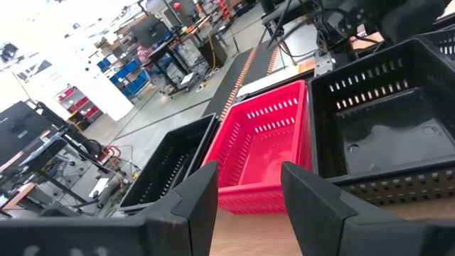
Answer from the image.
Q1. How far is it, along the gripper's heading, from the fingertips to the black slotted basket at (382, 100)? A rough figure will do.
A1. 16 cm

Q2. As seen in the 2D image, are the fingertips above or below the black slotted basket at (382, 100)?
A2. below

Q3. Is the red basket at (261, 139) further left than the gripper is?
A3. no

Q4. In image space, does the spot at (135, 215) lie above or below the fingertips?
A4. below

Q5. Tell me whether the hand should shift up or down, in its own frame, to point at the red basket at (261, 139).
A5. down

